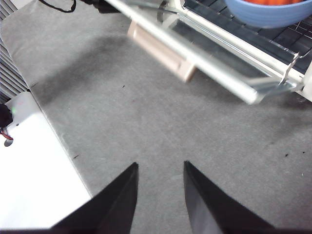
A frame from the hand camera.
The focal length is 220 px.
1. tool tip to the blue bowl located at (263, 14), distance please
approx. 234 millimetres
